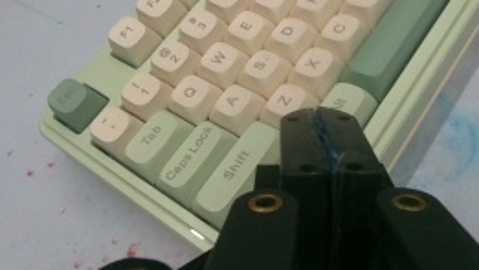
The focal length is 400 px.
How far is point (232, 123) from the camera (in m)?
0.150
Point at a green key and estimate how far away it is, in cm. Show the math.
Pixel: (76, 101)
Endpoints: (60, 122), (87, 86)
Span in the image = sqrt((87 - 60)^2 + (122 - 86)^2) = 45 px
True span ≈ 1.8 cm
Distance = focal length * true span / span in the image = 400 * 1.8 / 45 = 16.0 cm
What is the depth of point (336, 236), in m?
0.088
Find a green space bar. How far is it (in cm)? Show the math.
Pixel: (378, 63)
Endpoints: (393, 2), (431, 28)
Span in the image = sqrt((431 - 393)^2 + (28 - 2)^2) = 46 px
True span ≈ 1.8 cm
Distance = focal length * true span / span in the image = 400 * 1.8 / 46 = 15.7 cm
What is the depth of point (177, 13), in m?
0.182
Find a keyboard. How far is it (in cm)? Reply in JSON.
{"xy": [265, 33], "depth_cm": 16.8}
